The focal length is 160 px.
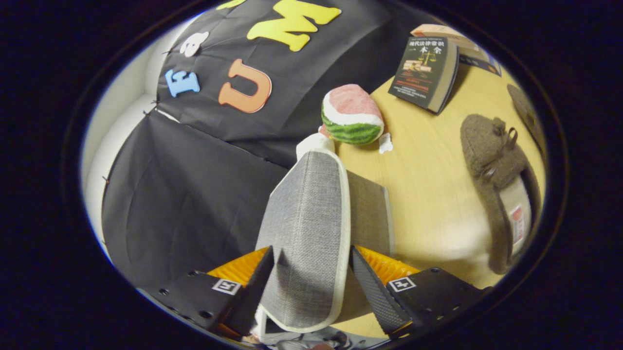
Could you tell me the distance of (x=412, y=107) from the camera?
1.028ft

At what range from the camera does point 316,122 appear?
735 millimetres

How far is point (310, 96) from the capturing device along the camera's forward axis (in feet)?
2.029

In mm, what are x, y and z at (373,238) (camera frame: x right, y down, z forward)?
(77, 96, 188)

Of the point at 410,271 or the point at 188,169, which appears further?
the point at 188,169

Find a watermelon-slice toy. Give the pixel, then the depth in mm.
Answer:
[351,115], 323 mm

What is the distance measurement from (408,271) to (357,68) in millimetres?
710

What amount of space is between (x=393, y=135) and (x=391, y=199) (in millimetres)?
191

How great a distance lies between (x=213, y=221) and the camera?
2.595ft

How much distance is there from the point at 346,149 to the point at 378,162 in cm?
18.1

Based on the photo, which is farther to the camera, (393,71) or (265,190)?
(265,190)

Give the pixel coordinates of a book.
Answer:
(424, 73)

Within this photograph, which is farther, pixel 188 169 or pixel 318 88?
pixel 188 169

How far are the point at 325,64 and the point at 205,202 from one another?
1.069 meters

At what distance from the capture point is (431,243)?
16.3cm

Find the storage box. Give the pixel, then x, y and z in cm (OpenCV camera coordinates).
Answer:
(367,214), at (7.2, 5.9, 20.5)

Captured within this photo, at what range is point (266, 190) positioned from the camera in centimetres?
96.1

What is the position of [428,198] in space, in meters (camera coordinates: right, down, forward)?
(0.185, 0.040, 0.207)

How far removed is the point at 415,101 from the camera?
0.846 feet

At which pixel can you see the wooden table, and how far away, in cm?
(428, 179), 22.1 cm

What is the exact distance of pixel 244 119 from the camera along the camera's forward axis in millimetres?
765
